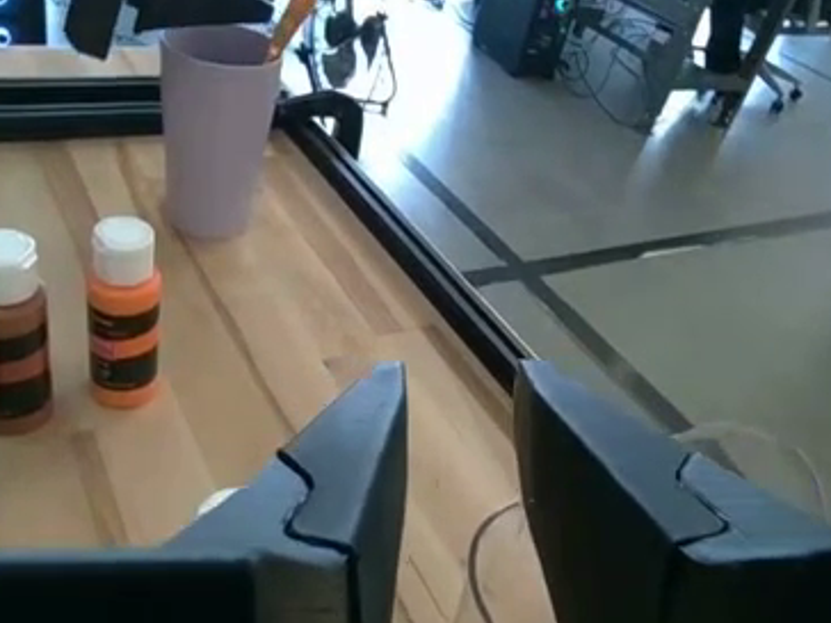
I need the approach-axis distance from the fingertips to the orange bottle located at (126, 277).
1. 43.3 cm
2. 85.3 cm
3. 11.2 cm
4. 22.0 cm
4.
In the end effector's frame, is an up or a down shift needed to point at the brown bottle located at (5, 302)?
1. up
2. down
2.
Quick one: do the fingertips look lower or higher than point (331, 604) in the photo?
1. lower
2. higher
2.
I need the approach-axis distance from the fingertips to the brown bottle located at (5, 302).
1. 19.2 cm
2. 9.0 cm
1.
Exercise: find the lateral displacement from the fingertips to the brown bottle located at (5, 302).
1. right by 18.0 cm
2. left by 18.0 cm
2.
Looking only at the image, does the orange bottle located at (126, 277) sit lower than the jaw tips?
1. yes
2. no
2.
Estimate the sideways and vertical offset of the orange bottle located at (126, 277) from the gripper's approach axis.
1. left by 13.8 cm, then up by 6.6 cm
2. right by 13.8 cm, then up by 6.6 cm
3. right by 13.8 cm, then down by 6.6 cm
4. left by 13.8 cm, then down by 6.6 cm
4.
